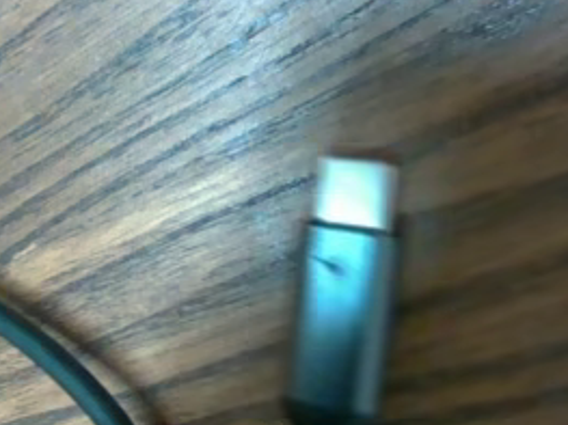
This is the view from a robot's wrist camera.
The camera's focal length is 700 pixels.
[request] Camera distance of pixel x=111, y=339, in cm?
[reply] Looks like 9.2 cm.
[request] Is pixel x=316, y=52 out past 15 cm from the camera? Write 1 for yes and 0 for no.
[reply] 0
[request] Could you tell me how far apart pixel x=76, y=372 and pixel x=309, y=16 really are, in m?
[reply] Around 0.055 m, point to point.
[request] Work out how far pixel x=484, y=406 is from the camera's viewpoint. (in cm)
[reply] I'd say 8.4 cm.
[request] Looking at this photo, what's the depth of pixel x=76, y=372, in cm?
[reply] Its depth is about 9.2 cm.
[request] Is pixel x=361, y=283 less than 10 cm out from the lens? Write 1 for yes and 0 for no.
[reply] 1
